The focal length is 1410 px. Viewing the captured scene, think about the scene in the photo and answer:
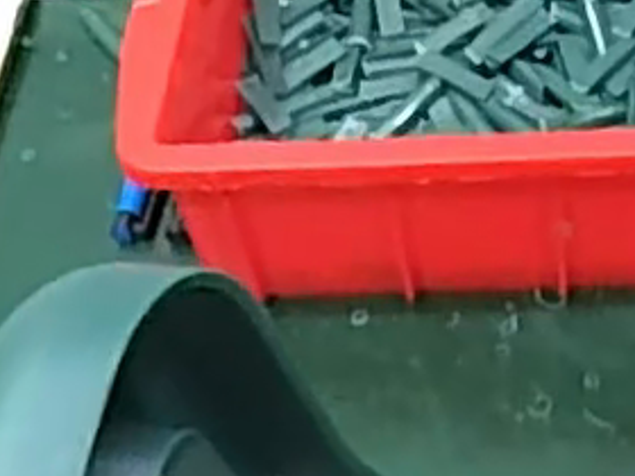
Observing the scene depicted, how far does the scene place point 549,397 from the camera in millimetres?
407

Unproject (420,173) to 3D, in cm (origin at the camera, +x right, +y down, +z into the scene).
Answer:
(2.8, -1.8, 38.7)

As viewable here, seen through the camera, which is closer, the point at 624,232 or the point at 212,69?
the point at 624,232

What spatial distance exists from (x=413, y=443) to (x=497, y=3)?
0.161 meters

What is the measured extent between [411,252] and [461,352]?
3.5cm

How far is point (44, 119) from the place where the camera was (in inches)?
20.36

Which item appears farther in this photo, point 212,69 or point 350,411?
point 212,69

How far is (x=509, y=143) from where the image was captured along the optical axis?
1.323 ft

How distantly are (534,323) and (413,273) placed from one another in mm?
40

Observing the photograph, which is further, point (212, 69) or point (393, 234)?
point (212, 69)

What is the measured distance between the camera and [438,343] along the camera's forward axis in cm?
42.8

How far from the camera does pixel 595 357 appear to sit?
16.28 inches

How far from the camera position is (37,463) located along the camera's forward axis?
0.166 meters

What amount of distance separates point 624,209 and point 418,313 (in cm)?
7.6

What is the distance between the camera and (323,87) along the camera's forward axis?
18.97 inches

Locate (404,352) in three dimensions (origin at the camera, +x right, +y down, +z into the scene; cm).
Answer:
(2.6, 3.5, 42.7)

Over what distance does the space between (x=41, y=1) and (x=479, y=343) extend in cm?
23.6

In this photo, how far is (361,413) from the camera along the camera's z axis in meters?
0.415

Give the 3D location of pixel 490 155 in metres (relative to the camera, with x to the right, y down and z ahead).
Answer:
(0.050, -0.024, 0.401)

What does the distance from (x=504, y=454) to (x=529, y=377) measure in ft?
0.091

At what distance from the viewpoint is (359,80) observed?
482 millimetres
